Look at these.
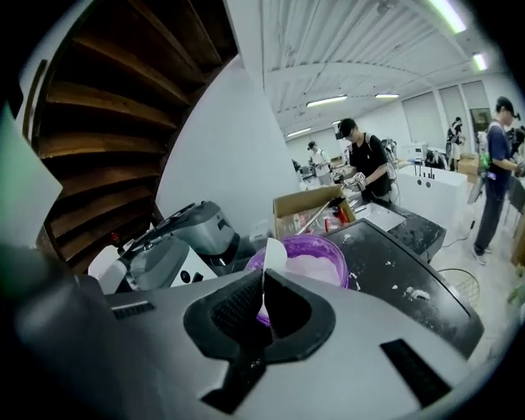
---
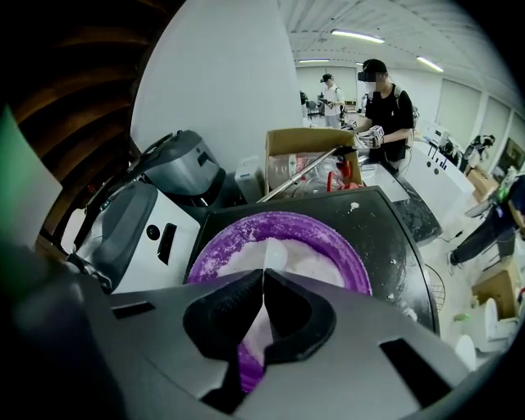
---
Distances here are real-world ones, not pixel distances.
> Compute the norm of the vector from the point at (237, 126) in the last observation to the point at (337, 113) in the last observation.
approx. 106.1 inches
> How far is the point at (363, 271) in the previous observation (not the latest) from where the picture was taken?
approx. 9.9 inches
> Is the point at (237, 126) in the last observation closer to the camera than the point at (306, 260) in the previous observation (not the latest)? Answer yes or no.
no
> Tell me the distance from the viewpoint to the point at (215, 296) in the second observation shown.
approx. 2.4 inches
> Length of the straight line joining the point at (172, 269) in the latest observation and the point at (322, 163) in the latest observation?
approx. 34.1 inches
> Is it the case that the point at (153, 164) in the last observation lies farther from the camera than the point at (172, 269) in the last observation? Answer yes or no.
yes
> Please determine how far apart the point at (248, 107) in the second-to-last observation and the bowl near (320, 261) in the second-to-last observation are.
approx. 59.8 inches
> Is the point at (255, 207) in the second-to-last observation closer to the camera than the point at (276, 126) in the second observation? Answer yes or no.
no
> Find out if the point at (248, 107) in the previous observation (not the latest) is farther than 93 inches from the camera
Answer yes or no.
no
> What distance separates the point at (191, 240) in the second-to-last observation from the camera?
approx. 33.9 inches
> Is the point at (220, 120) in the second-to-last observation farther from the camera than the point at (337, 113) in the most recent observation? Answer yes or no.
no
